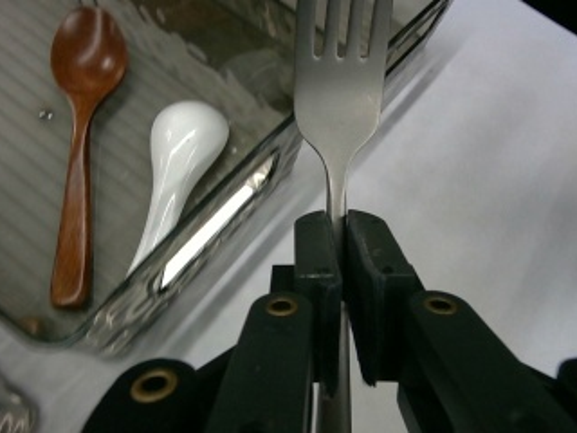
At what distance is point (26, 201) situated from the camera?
209mm

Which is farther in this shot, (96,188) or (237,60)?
(237,60)

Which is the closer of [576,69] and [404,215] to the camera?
[404,215]

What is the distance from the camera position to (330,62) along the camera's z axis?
9.1 centimetres

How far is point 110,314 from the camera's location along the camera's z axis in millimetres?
134

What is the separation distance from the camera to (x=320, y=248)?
0.267ft

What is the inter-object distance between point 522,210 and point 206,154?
0.218 meters

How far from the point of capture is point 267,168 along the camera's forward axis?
197mm

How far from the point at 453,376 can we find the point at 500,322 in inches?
8.48

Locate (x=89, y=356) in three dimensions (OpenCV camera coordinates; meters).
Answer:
(-0.094, 0.066, 0.187)

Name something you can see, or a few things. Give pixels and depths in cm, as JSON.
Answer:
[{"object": "white ceramic spoon", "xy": [175, 163], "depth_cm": 21.6}, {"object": "brown wooden spoon", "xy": [78, 136], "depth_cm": 21.7}]

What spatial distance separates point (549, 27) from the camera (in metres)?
0.361

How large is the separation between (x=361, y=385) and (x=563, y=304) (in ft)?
0.487

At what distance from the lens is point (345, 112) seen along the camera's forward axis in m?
0.092

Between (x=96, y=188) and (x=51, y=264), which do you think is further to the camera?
(x=96, y=188)

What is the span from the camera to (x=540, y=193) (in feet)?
0.912

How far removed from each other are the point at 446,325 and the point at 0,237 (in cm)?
21.9

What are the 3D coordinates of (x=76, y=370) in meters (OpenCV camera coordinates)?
(-0.098, 0.071, 0.184)
